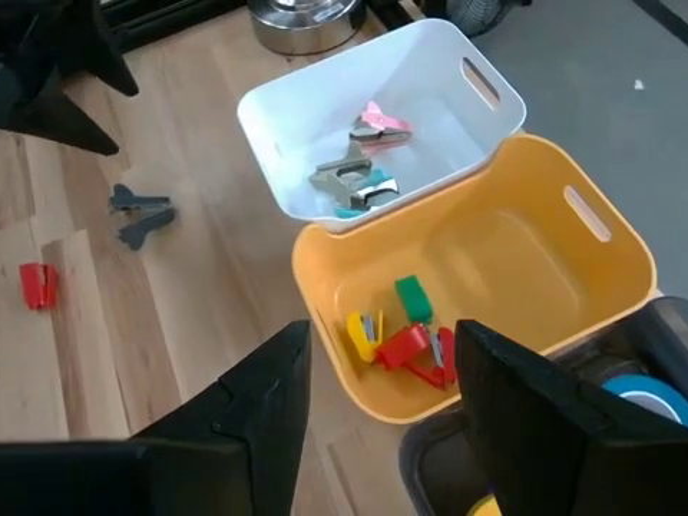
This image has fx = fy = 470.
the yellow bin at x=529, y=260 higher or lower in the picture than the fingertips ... higher
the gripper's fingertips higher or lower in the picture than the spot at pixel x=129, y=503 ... higher
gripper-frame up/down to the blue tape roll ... down by 11.3 centimetres
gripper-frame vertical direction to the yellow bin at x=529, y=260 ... down
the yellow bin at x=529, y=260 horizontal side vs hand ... right
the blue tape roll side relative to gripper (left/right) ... right
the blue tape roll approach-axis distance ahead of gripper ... 13.1 centimetres
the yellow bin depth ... 36.6 centimetres
